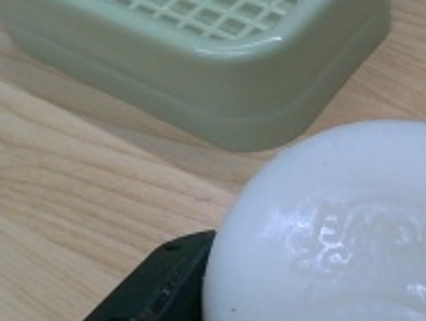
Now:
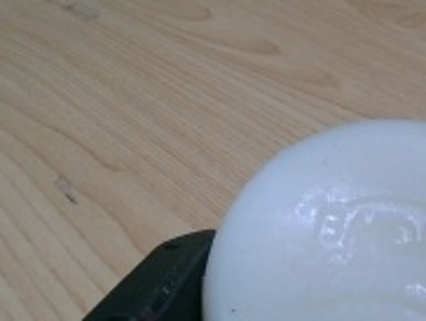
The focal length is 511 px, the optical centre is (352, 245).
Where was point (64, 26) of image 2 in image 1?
out of view
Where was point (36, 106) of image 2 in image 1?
out of view
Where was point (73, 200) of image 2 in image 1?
out of view
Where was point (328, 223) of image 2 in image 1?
moved
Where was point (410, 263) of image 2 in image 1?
moved
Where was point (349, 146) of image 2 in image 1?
moved
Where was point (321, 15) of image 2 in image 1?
out of view
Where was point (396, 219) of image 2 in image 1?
moved
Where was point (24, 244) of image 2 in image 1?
out of view
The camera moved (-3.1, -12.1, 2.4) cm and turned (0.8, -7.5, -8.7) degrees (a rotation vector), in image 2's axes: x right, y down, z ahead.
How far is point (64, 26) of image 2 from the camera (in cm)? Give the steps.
Match in image 1: out of view, so can't triangulate
Depth by eye ≈ 26.9 cm
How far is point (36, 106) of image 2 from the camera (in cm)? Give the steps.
Match in image 1: out of view, so can't triangulate
Depth by eye ≈ 23.7 cm
